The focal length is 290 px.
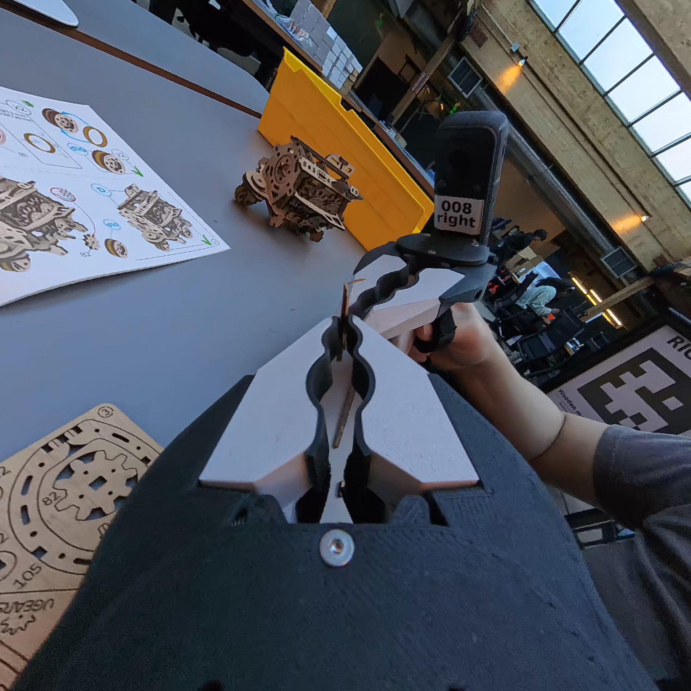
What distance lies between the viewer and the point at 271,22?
1762 mm

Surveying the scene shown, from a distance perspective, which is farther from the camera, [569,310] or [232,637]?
[569,310]

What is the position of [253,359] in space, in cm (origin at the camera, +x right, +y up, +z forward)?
(-5.9, -0.9, 18.7)

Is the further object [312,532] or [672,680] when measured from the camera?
[672,680]

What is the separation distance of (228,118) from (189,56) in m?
0.142

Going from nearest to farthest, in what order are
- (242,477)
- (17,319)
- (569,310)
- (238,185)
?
(242,477), (17,319), (238,185), (569,310)

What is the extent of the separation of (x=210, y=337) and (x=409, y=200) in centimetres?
34.4

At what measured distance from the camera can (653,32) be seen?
103.43 inches

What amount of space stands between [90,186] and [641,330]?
87.7 cm

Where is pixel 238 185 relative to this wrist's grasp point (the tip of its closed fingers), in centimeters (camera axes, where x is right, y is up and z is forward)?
(-11.2, 15.3, 15.0)

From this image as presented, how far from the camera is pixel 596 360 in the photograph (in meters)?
0.641

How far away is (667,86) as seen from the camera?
424.3cm

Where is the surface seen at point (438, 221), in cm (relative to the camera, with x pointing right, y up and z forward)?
(8.0, 10.6, 24.7)

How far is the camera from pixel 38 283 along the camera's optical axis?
125mm

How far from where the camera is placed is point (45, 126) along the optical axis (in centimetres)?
17.9

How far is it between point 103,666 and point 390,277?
0.195 metres

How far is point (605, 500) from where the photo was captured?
1.054 ft

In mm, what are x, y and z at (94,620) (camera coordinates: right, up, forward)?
(-39, -43, 45)

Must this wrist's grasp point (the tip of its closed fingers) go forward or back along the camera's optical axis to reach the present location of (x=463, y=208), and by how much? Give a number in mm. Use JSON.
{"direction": "forward", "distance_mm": 73}

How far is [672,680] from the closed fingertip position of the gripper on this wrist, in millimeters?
322

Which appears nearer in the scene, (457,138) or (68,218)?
(68,218)

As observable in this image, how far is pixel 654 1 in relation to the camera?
252.3 cm

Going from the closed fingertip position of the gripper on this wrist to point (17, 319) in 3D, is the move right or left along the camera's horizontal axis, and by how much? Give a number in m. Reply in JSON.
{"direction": "left", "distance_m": 0.132}

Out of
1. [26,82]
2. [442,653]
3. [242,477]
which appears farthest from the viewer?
[26,82]

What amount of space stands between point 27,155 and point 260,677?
0.820 ft

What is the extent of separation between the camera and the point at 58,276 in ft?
0.431
